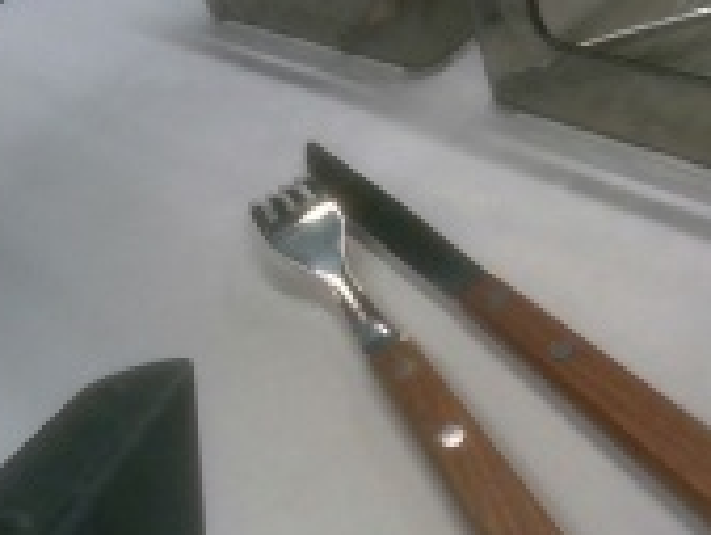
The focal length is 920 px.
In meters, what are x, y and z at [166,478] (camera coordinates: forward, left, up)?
(0.088, 0.018, -0.020)

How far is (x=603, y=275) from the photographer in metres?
0.245

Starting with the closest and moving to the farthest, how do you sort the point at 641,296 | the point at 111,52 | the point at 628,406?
the point at 628,406 < the point at 641,296 < the point at 111,52

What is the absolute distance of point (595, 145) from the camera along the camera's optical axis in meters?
0.287

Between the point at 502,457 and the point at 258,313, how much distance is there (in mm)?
103

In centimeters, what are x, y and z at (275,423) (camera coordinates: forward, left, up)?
(24.4, 2.1, -4.2)

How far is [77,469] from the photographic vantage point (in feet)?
0.245

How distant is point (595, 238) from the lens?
25.7 centimetres

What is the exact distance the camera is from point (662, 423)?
0.194 metres

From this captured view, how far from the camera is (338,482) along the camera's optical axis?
22.2cm

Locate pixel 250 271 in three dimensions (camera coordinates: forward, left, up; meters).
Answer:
(0.295, 0.033, -0.002)

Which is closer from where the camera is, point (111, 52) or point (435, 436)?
point (435, 436)

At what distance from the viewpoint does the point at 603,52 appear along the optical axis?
265mm

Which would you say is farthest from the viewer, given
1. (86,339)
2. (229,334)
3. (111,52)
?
(111,52)

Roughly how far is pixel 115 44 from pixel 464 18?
0.189m

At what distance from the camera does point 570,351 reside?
0.217m

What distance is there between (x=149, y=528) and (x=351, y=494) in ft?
0.460

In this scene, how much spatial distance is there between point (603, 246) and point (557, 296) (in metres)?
0.022

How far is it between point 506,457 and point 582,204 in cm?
9.1

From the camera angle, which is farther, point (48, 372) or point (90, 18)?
point (90, 18)

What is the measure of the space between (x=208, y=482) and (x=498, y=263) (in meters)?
0.101

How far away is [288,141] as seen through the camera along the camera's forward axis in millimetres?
346

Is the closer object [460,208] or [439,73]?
[460,208]
